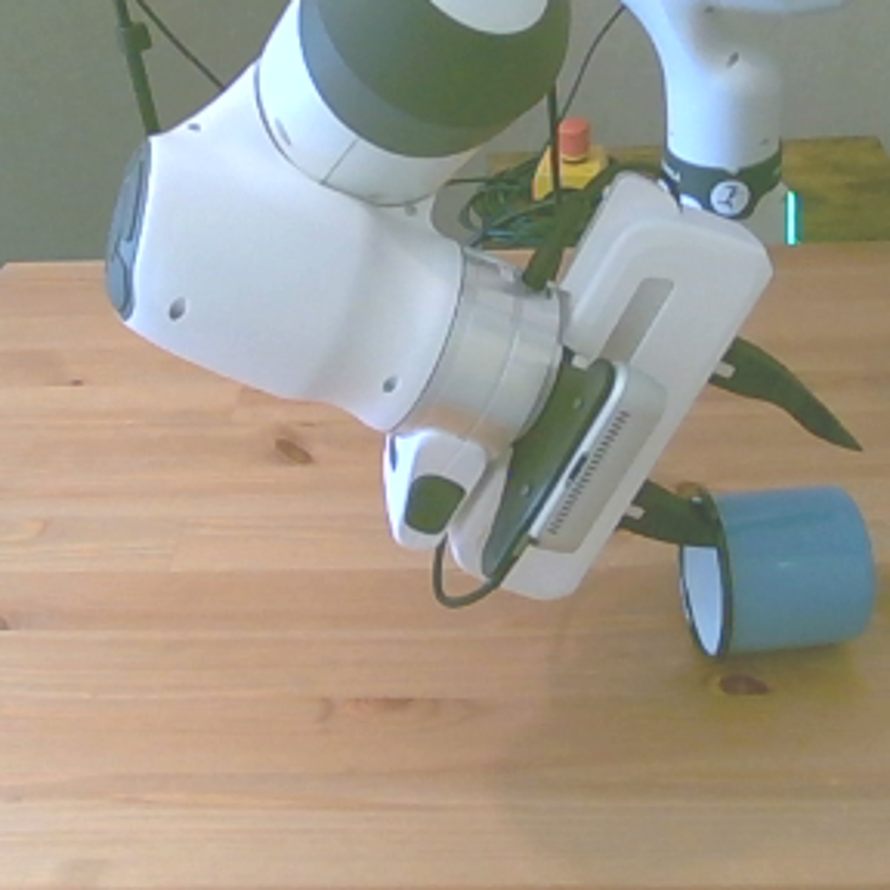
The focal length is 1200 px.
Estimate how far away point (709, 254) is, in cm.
50.0
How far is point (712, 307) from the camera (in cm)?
51.2
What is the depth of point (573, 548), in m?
0.559
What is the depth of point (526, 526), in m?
0.549
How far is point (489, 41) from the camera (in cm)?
42.2
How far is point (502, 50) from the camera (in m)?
0.425
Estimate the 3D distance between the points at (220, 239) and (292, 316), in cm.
3.8
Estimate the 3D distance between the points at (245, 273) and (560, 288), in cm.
13.6
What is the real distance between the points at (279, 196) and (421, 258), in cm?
6.1
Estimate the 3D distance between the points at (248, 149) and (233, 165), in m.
0.024
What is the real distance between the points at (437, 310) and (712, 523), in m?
0.191
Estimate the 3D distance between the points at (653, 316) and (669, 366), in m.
0.026
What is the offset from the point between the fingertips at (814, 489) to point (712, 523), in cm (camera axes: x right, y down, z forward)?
-5.3, 1.4, -1.7
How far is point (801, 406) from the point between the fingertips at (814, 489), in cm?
6.0
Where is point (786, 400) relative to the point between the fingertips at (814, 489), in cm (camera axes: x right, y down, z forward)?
-2.2, -4.7, -4.3
